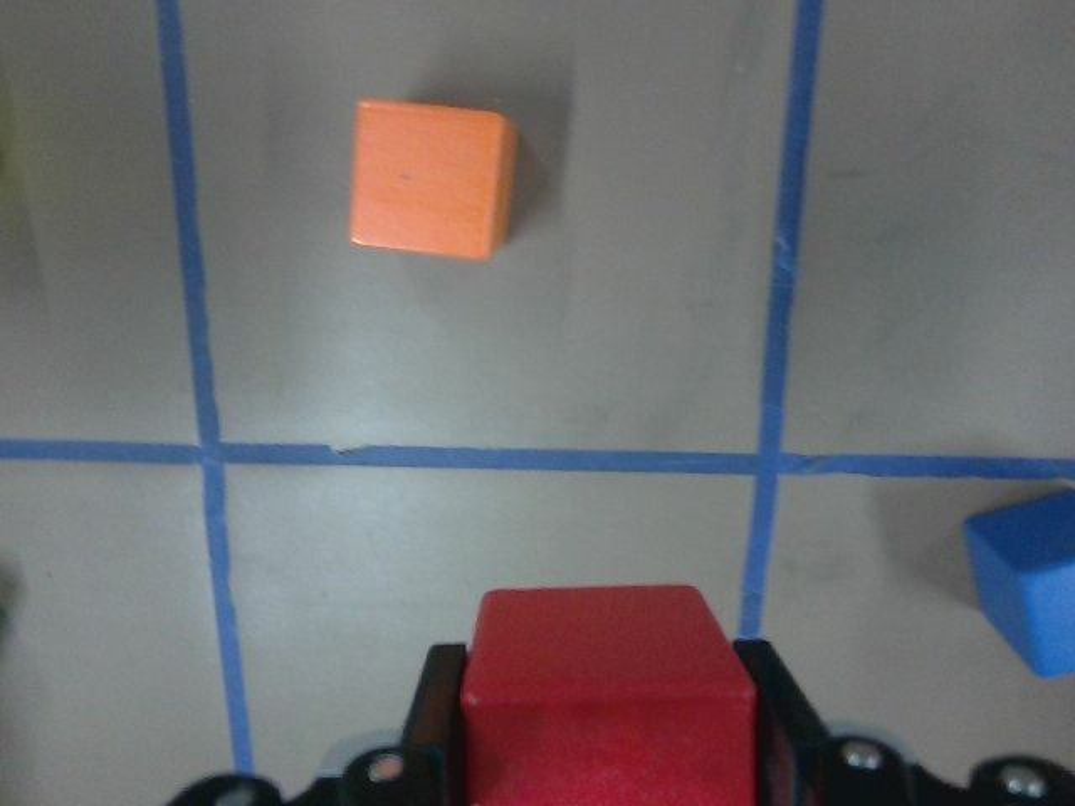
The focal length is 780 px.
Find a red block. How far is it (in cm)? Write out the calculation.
Position in the image: (610, 696)
Endpoints: (462, 696), (755, 696)
Apparent size = 755 - 462 = 293 px
Physical size: about 4.9 cm
Depth = focal length * physical size / apparent size = 780 * 4.9 / 293 = 13.0 cm
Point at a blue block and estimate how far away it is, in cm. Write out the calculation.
Position in the image: (1020, 544)
Endpoints: (1020, 506), (1020, 654)
Apparent size = 654 - 506 = 148 px
Physical size: about 6.0 cm
Depth = focal length * physical size / apparent size = 780 * 6.0 / 148 = 31.6 cm
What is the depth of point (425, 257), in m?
0.319
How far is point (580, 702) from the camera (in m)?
0.132
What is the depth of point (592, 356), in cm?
32.6
